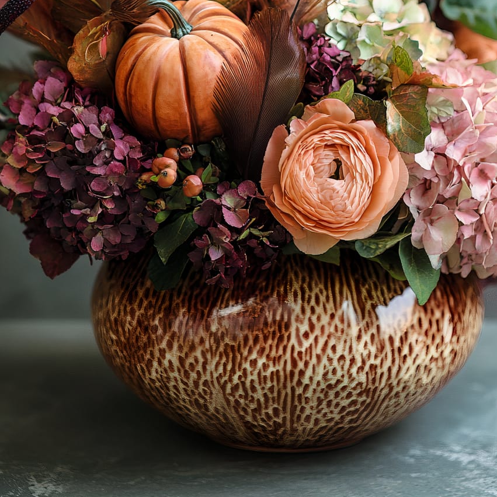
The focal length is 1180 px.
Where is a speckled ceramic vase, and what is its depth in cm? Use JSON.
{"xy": [285, 350], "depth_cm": 66.0}
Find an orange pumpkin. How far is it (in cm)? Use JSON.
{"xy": [177, 69], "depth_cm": 65.5}
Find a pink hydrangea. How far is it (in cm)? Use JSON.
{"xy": [486, 179], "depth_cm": 67.5}
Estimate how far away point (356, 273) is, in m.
0.684
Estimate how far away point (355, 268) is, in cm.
68.6
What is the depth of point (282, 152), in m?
0.649
